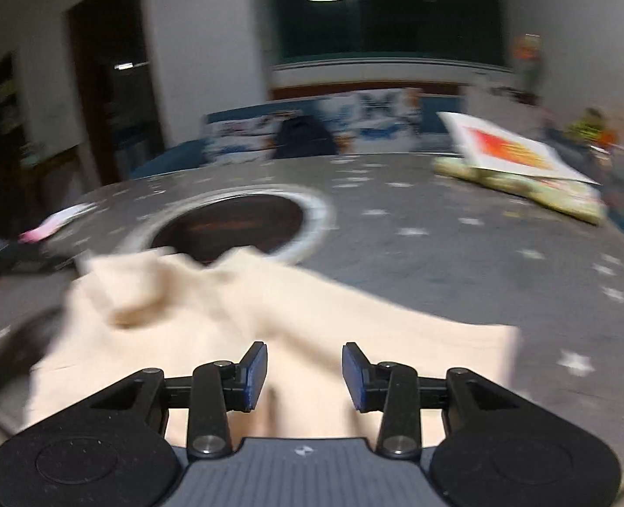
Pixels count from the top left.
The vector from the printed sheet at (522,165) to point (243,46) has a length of 202 cm.
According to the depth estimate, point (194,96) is 203 cm from the camera.
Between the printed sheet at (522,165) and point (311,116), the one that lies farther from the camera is point (311,116).
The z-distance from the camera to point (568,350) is 19 cm.
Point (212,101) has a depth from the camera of 205 cm.
